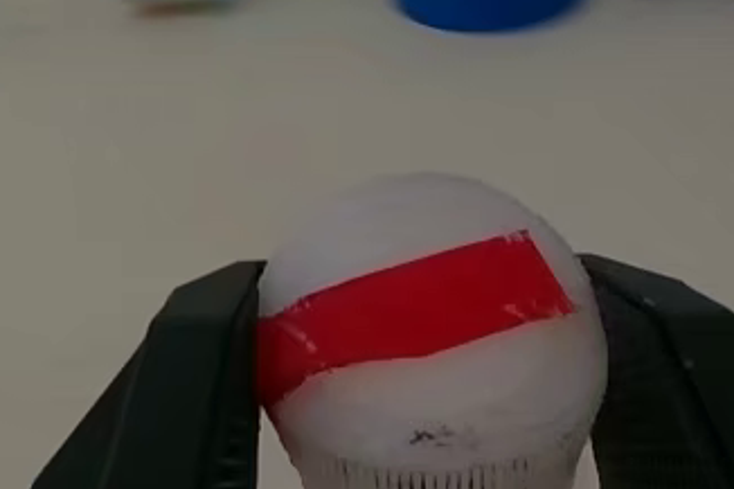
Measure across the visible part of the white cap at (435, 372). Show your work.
Physical size ≈ 3.2 cm
Opposite edges: (286, 447), (592, 294)
Size in the image = √((592 − 286)² + (447 − 294)²) = 342 px
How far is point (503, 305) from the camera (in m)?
0.077
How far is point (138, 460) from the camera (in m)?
0.065
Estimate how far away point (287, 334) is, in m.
0.081
